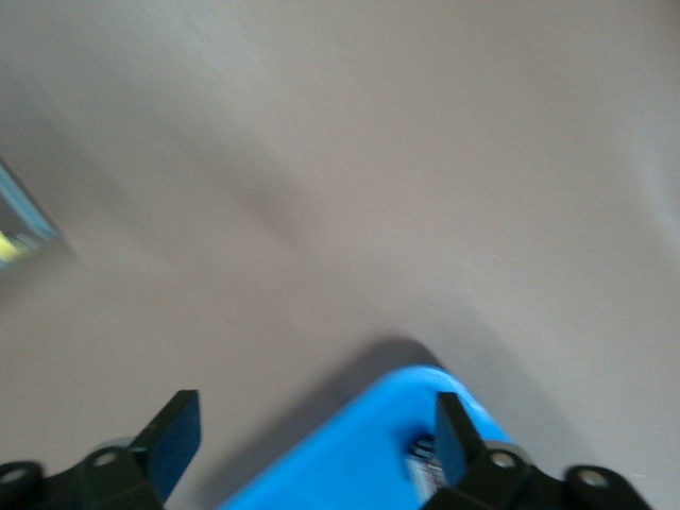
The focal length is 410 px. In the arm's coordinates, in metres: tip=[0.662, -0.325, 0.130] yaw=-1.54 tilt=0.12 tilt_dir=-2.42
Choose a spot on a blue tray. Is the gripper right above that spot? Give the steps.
Blue tray: at (347, 466)
Spot straight below the gripper: (314, 312)
Gap right in the image ~ 0.022 m
Gap up in the image ~ -0.127 m
Image right, in the arm's axes = (cos(yaw), sin(yaw)) = (cos(-1.54), sin(-1.54)) = (0.031, -1.000)
Image up, in the arm's axes = (-sin(yaw), cos(yaw)) = (1.000, 0.031)
Move = gap right * image right + gap up * image up = 0.022 * (0.031, -1.000) + (-0.127) * (1.000, 0.031) = (-0.126, -0.026) m
Target = tip + move = (0.662, -0.325) + (-0.126, -0.026) = (0.536, -0.351) m
Distance to move = sqrt((-0.126)**2 + (-0.026)**2) = 0.129 m
Lined up (within 0.02 m)? 0.129 >= 0.02, so no
